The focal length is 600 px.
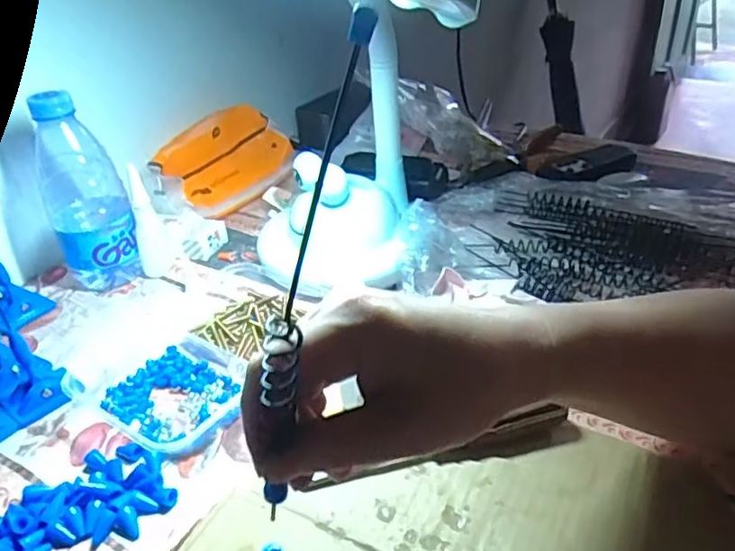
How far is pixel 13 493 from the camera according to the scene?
0.345 metres

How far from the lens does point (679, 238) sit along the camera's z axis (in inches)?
20.58

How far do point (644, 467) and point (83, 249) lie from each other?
448 millimetres

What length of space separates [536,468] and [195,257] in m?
0.354

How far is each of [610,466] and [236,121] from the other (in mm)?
504

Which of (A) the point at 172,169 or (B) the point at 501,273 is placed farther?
(A) the point at 172,169

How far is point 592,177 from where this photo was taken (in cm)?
61.8

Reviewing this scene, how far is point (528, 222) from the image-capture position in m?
0.555

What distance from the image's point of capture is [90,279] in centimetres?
52.8

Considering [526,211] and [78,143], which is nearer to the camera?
[78,143]

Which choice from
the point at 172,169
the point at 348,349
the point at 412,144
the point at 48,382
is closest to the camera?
the point at 348,349

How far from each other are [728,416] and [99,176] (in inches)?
19.06

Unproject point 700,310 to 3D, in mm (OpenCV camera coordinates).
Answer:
(164, 17, 297)

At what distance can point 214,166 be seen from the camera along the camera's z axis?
0.645 meters

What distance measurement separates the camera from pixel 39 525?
0.320 m

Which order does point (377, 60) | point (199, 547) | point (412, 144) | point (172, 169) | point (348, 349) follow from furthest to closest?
1. point (412, 144)
2. point (172, 169)
3. point (377, 60)
4. point (199, 547)
5. point (348, 349)

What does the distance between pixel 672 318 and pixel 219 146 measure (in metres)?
0.497

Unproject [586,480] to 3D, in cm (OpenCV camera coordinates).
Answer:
(11.9, 11.2, 32.8)

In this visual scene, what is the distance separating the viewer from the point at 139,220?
0.516m

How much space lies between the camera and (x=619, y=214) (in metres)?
0.553

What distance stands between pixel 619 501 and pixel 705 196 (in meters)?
0.368

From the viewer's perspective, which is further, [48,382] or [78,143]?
[78,143]

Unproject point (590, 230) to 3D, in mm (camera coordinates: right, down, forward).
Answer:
(199, -41, 539)
